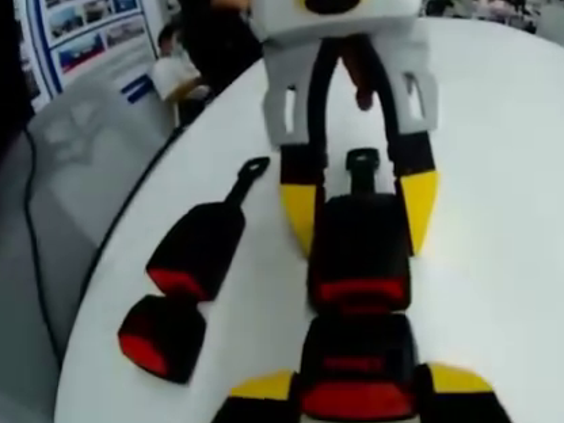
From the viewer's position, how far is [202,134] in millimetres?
405

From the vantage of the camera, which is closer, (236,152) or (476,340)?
(476,340)

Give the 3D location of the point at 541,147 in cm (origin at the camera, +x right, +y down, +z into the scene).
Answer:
(24.9, -7.6, 19.3)

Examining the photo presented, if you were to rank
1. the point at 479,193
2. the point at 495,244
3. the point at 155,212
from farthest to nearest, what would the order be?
1. the point at 155,212
2. the point at 479,193
3. the point at 495,244

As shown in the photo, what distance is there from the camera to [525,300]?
10.8 centimetres

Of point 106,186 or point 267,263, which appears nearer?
point 267,263

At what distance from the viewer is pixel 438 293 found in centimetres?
13.3

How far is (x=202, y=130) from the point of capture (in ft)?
1.371

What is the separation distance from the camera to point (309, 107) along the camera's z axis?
14.7 cm

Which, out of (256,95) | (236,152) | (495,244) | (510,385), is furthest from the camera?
(256,95)

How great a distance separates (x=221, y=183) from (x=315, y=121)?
150 mm

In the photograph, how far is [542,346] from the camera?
0.284ft

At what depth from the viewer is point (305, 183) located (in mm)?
154

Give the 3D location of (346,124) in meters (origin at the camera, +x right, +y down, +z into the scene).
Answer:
(0.067, -0.098, 0.301)

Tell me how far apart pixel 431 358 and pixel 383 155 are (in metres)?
0.177

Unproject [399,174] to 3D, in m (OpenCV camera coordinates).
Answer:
(0.059, -0.020, 0.137)

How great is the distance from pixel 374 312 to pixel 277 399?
0.201 feet

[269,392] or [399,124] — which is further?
[399,124]

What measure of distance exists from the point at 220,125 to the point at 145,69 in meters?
1.836

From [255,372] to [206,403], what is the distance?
3.5 centimetres

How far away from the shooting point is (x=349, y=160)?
217 millimetres

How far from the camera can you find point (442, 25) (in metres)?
0.866

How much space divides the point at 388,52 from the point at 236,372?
0.184m
